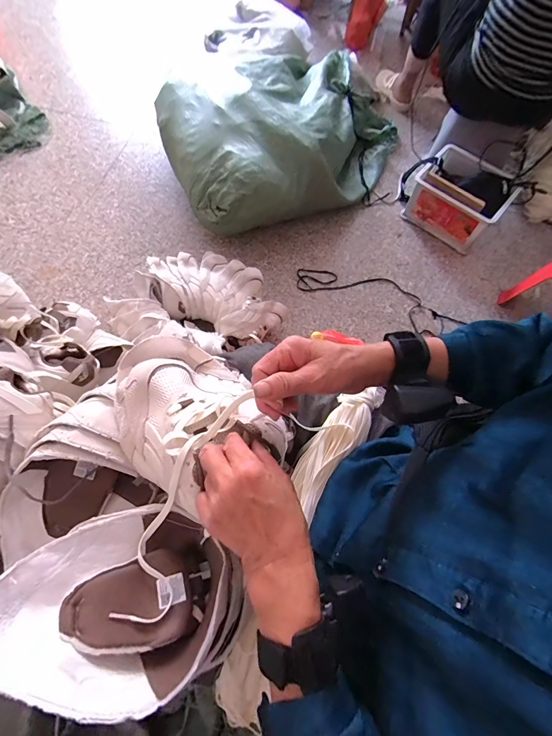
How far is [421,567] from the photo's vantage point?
0.810ft

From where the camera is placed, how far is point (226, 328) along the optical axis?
88.9 centimetres

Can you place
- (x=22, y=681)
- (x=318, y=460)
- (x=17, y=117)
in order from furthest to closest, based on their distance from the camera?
(x=17, y=117) → (x=318, y=460) → (x=22, y=681)

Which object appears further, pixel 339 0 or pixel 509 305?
pixel 339 0

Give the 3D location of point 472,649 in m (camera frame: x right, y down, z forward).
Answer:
(0.118, 0.169, 0.198)

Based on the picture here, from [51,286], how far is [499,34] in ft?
4.92

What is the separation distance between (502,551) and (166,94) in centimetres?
140.6

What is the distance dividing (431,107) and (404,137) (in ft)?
1.35

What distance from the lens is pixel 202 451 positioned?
1.013 feet

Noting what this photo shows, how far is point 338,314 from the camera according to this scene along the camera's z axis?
3.437 feet

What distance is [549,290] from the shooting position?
110.1 cm

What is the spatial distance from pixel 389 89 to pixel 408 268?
92.8 centimetres

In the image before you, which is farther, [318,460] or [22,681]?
[318,460]

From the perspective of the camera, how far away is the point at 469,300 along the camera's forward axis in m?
1.10

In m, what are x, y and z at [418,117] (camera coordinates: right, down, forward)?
(0.698, -1.229, 1.615)

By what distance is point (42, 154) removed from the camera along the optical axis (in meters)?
1.24

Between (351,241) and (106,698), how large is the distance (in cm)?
120.8

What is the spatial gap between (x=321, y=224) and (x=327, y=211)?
4.8 centimetres

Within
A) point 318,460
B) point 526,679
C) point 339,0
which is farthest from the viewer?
point 339,0

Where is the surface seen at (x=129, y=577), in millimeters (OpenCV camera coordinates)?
(-145, 207, 326)

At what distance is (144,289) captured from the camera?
1038mm

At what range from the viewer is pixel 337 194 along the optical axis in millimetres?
1105

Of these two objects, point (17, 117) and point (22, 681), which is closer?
point (22, 681)
